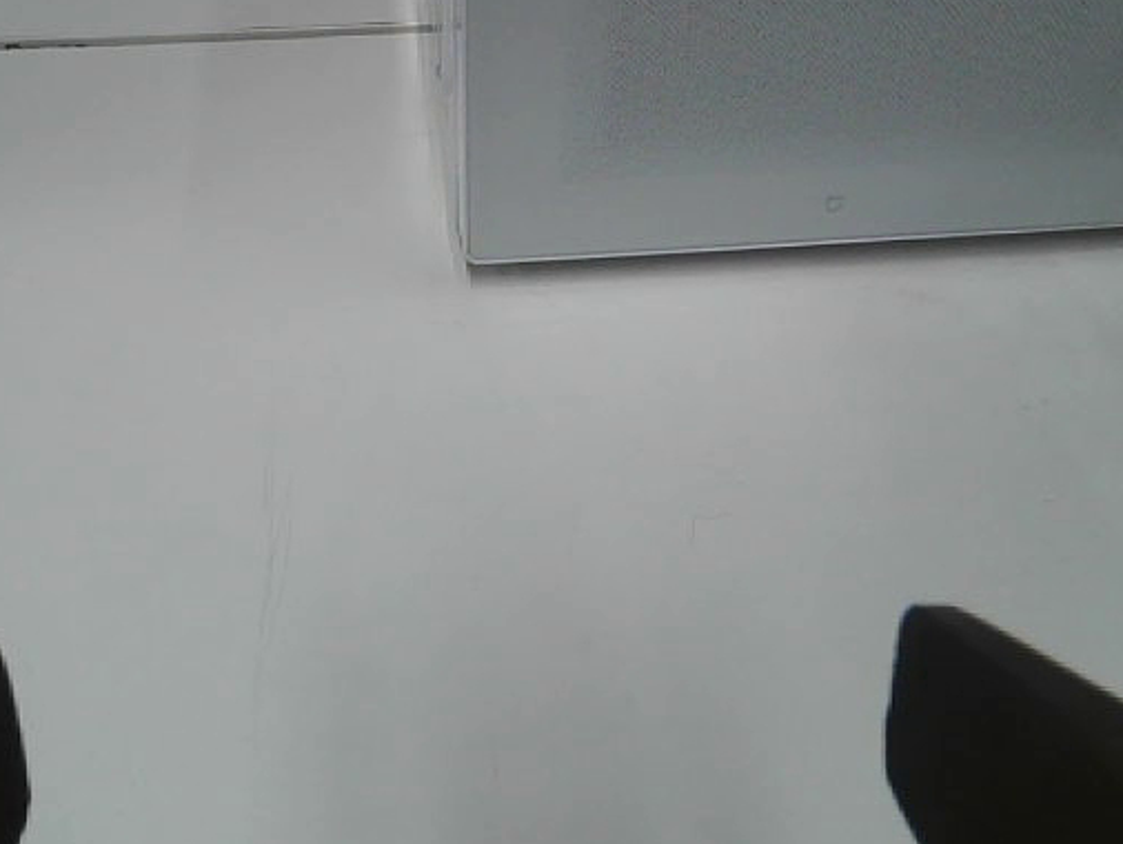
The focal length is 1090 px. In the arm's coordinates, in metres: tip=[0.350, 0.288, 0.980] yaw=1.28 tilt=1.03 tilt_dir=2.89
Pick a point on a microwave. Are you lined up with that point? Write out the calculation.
Microwave: at (800, 107)
Where the gripper would land if lowered straight down: below the image
Error right in the image ≈ 0.136 m
Error up in the image ≈ 0.344 m
Image right, in the arm's axes = (cos(yaw), sin(yaw)) = (cos(1.28), sin(1.28)) = (0.287, 0.958)
Image up, in the arm's axes = (-sin(yaw), cos(yaw)) = (-0.958, 0.287)
Move = error right * image right + error up * image up = 0.136 * (0.287, 0.958) + 0.344 * (-0.958, 0.287) = (-0.291, 0.229) m
New position = tip + move = (0.350, 0.288) + (-0.291, 0.229) = (0.059, 0.517) m
Distance to move = sqrt((-0.291)^2 + 0.229^2) = 0.370 m
Lined up (within 0.02 m)? 0.370 >= 0.02, so no
